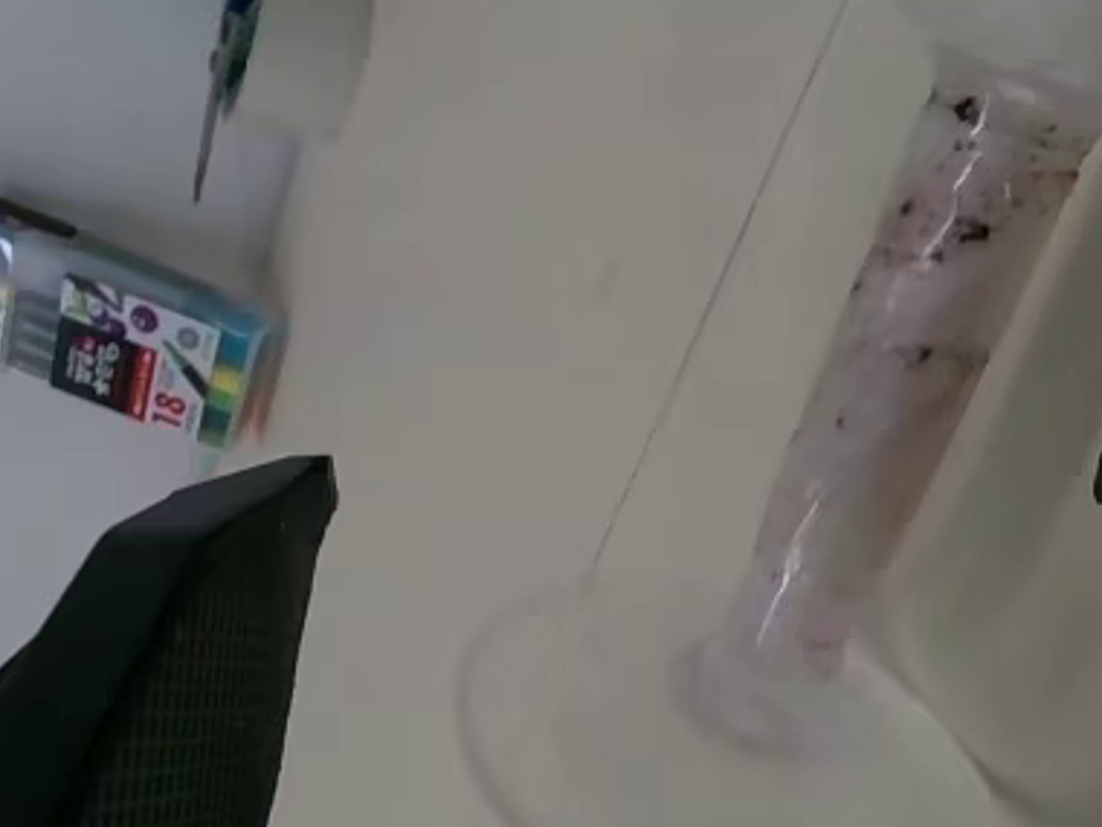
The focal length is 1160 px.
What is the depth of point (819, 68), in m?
0.209
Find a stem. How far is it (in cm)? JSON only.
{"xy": [987, 172], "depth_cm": 12.5}
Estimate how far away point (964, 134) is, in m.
0.125
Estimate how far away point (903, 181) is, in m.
0.131
